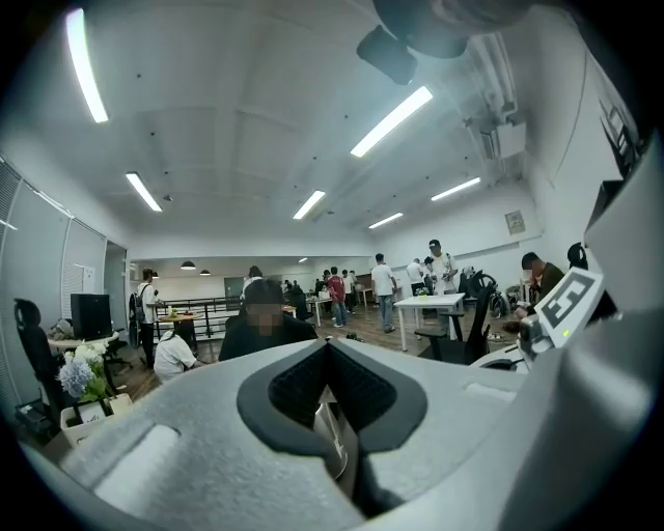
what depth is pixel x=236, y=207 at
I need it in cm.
roughly 381.2 centimetres
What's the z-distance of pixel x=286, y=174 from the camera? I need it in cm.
roughly 313.6 centimetres
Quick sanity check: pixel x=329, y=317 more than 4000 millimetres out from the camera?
yes
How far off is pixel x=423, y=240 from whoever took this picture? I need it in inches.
roughly 178.1 inches
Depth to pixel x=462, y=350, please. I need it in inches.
roughly 37.7 inches
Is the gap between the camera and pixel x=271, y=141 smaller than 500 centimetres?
yes
